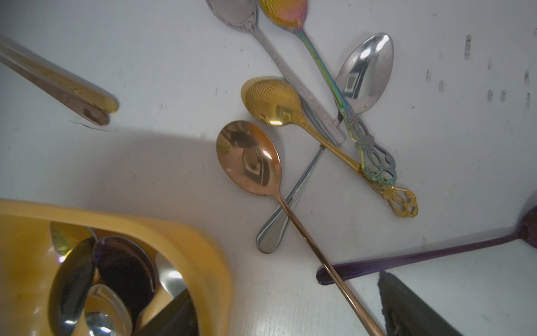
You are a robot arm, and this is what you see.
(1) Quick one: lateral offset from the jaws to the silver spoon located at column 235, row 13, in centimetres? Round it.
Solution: 4 cm to the left
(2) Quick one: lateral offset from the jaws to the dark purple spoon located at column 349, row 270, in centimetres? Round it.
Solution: 5 cm to the right
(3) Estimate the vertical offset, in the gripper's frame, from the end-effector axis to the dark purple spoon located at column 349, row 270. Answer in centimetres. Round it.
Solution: 4 cm down
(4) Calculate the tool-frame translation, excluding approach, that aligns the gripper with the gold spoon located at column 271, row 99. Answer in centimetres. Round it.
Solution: 1 cm to the left; 7 cm up
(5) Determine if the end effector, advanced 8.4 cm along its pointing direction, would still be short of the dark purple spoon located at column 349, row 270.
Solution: Nope
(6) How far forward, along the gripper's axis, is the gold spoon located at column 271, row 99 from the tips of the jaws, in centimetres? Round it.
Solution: 9 cm
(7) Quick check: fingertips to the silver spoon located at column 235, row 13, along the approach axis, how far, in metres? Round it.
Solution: 0.14 m
